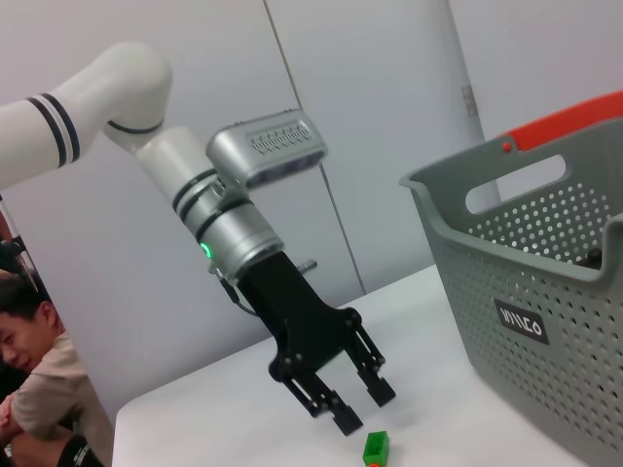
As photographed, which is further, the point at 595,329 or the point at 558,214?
the point at 558,214

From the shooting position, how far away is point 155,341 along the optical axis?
2.697ft

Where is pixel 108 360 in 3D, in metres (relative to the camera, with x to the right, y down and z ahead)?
(-0.284, 0.169, 0.808)

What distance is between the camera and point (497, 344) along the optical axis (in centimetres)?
45.8

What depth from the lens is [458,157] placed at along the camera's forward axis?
0.565 metres

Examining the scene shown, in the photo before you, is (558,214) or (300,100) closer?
(558,214)

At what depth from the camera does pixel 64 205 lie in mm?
767

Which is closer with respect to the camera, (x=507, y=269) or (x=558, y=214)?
(x=507, y=269)

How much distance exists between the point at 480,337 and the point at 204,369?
44.1 centimetres

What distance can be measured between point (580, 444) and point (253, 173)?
30.7 centimetres

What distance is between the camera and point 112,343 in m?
0.807

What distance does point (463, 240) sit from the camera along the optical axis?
43.0cm

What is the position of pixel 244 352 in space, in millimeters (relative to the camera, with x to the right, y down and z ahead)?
(-100, 160, 812)

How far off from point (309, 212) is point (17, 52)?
422 millimetres

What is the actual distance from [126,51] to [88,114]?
6.6 cm

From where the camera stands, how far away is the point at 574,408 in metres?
0.380

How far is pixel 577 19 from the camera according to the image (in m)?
0.650

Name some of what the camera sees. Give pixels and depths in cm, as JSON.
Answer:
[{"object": "green block", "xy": [377, 447], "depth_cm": 47.9}]
